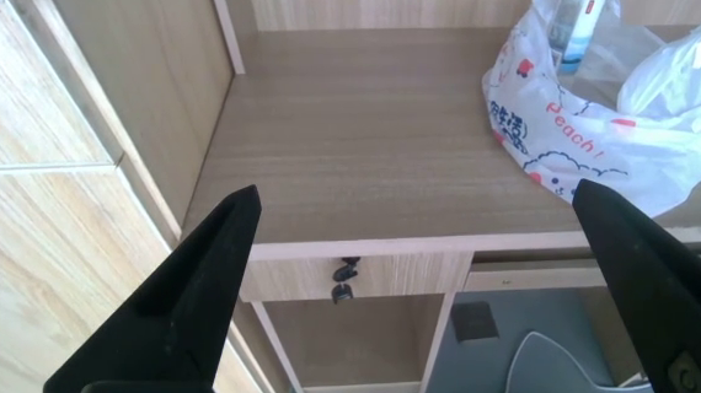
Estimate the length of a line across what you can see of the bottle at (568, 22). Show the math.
True size ≈ 5.1 cm
Edge pixels: (555, 17), (593, 32)
Size in pixels = √((593 - 555)² + (32 - 17)²) = 41 px
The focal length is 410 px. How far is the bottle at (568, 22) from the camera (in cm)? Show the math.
Distance = focal length × true size / size in pixels = 410 × 5.1 / 41 = 51.0 cm
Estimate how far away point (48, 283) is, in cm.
46.5
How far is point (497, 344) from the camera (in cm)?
107.9
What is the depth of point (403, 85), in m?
0.60
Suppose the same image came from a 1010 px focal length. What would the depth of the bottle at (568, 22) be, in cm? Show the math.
Distance = focal length × true size / size in pixels = 1010 × 5.1 / 41 = 125.6 cm
